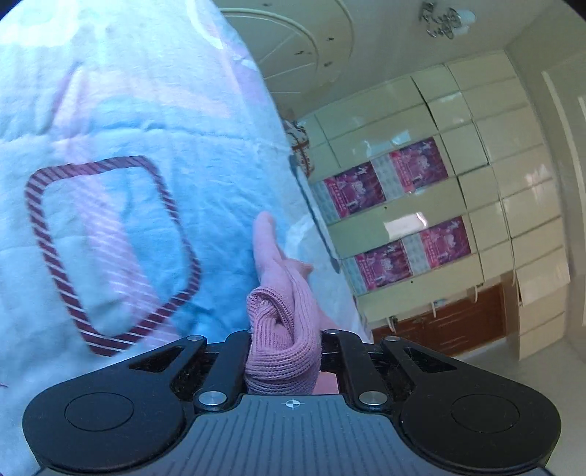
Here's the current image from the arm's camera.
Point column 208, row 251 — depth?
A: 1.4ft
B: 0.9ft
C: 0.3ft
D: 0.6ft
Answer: D
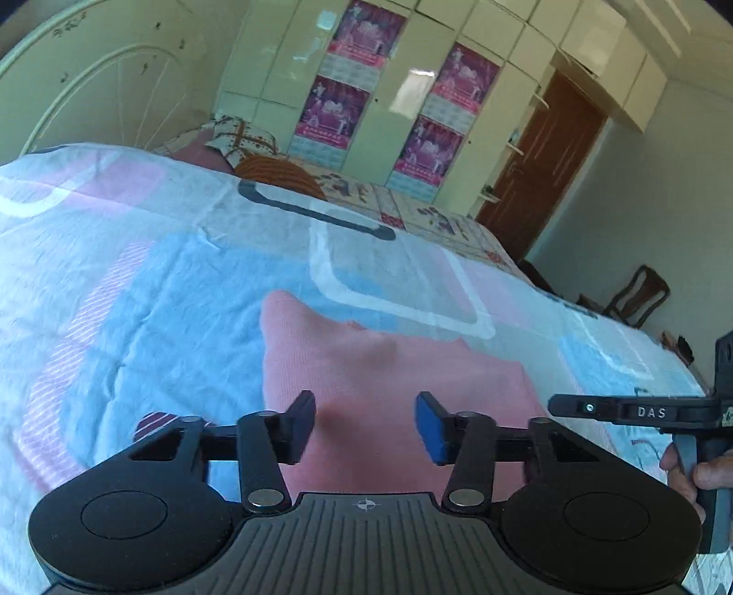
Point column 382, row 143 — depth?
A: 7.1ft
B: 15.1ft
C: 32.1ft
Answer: A
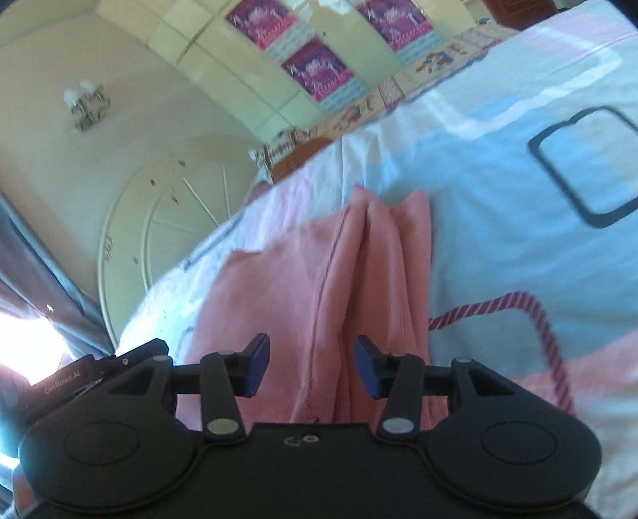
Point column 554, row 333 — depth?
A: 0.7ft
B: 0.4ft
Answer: B
